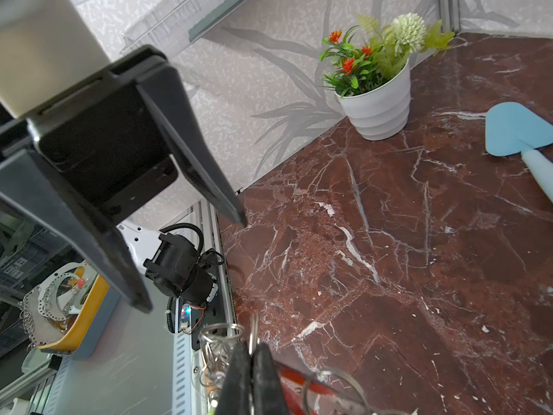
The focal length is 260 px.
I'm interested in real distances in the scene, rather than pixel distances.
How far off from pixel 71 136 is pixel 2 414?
92.0 cm

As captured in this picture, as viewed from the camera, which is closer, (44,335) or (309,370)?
(309,370)

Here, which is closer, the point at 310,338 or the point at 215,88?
the point at 310,338

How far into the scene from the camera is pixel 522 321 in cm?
29.9

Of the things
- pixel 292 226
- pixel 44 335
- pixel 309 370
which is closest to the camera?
pixel 309 370

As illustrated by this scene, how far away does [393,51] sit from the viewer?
1.568ft

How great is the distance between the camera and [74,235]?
0.308 ft

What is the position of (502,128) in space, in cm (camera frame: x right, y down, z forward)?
(33.0, -11.0, 42.8)

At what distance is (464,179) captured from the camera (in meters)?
0.423

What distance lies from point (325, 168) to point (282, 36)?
0.307 metres

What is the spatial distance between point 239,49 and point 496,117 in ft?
1.627

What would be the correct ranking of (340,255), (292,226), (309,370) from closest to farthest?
1. (309,370)
2. (340,255)
3. (292,226)

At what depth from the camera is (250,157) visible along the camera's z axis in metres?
0.750

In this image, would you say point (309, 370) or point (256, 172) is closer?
point (309, 370)

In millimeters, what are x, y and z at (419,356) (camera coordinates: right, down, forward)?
(158, 157, 317)

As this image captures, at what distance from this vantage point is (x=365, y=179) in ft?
1.692

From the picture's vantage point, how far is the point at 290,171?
2.116 feet

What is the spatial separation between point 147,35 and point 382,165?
0.484 meters

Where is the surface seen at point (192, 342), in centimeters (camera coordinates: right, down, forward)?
(-15.4, 22.8, 46.3)

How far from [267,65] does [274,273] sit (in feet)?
1.506

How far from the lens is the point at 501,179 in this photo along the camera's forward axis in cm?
39.9

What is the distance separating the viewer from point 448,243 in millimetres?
378

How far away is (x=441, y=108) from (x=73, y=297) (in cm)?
96.4
